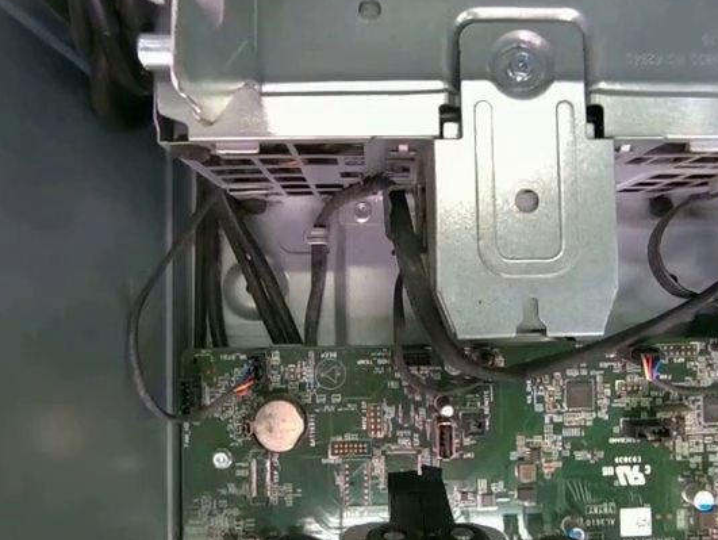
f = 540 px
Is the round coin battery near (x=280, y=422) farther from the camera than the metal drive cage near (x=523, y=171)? yes
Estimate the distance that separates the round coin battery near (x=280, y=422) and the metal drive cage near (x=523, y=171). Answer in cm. 13.5 centimetres
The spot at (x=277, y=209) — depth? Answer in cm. 24.0 centimetres
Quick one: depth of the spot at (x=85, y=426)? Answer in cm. 15.6 centimetres
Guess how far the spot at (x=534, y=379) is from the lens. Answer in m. 0.217 metres
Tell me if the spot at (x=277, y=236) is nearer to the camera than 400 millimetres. yes
